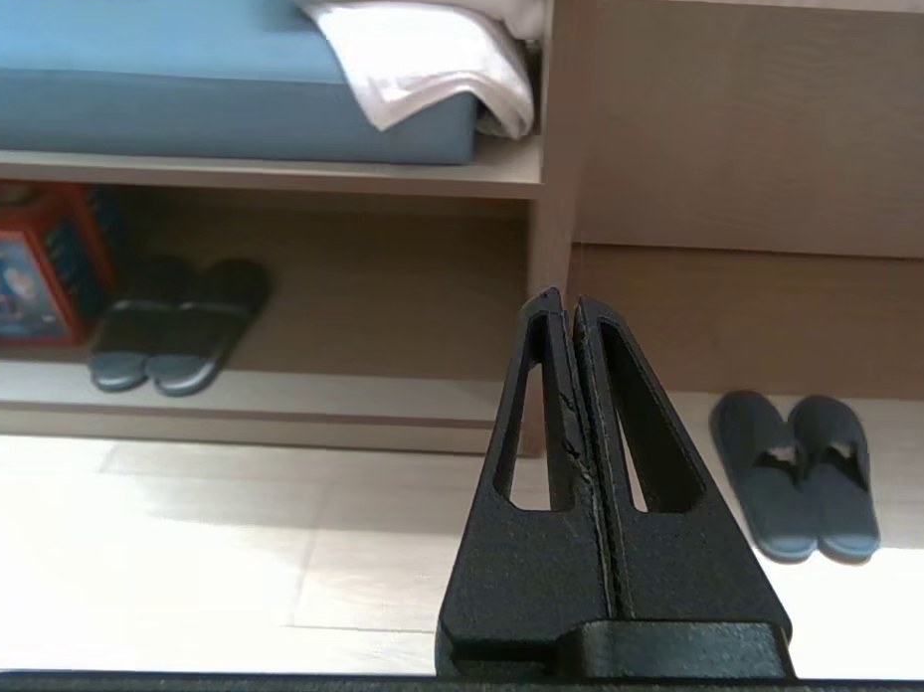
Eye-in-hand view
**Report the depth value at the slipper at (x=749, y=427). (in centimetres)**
90.7

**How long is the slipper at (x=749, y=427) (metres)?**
0.256

